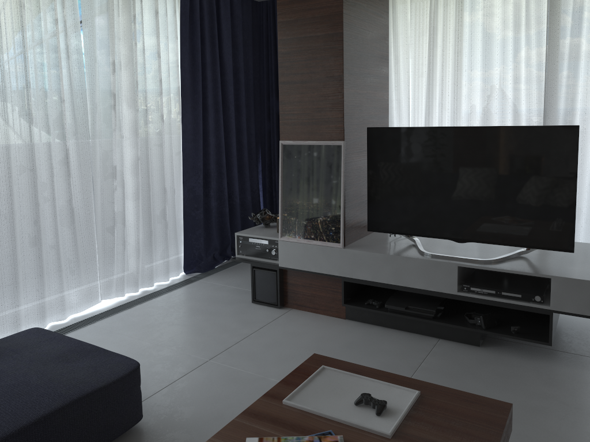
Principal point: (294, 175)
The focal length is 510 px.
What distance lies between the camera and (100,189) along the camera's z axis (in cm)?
375

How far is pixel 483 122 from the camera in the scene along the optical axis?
4249mm

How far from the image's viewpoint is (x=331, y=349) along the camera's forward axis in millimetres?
3001

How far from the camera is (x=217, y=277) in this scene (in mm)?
4425

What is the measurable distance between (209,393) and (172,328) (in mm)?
902

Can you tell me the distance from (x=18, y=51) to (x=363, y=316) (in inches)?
108

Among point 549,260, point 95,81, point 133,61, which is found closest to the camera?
point 549,260

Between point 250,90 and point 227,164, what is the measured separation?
82 cm

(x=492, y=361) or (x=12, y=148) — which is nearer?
(x=492, y=361)

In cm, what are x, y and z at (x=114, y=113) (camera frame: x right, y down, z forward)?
(-132, -46, 372)

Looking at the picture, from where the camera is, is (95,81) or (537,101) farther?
(537,101)

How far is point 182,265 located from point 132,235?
0.69 metres

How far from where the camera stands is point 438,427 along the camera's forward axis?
1.66 meters

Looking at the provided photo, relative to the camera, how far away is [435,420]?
170 cm

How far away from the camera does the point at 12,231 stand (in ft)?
10.4

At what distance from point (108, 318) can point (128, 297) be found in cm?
43

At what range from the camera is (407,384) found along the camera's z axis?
194 centimetres

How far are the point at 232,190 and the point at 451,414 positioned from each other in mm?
3500

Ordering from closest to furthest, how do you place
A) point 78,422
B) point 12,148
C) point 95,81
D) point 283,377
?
1. point 78,422
2. point 283,377
3. point 12,148
4. point 95,81

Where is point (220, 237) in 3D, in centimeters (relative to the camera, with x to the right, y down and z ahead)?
(-72, 60, 492)

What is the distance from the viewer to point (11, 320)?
3.18 metres

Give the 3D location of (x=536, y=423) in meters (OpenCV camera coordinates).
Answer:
(1.06, 1.09, 2.23)

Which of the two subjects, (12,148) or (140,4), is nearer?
(12,148)
